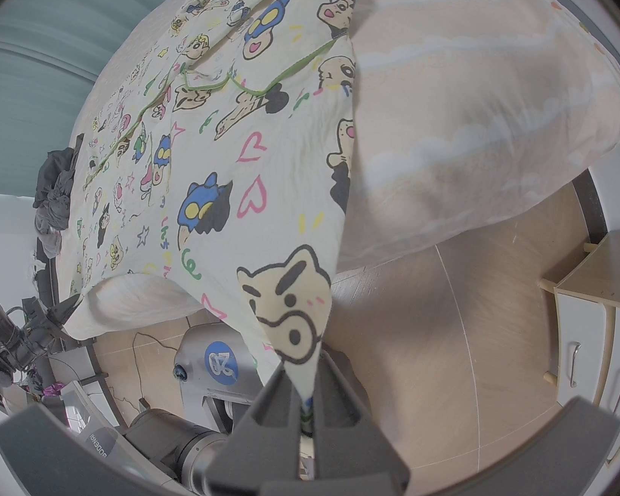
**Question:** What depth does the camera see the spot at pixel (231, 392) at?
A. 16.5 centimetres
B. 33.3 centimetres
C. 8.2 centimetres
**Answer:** B

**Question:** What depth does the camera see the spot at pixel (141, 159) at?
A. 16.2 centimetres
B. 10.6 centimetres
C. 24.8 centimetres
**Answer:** A

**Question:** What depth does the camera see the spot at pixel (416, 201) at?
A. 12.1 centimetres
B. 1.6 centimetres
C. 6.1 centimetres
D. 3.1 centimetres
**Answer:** A

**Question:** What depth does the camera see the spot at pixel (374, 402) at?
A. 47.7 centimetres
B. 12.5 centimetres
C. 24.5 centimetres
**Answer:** A

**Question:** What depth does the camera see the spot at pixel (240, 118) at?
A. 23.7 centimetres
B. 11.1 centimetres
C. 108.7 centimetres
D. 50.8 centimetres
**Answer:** B

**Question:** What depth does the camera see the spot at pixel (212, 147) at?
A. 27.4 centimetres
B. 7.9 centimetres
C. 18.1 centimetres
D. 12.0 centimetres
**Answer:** D

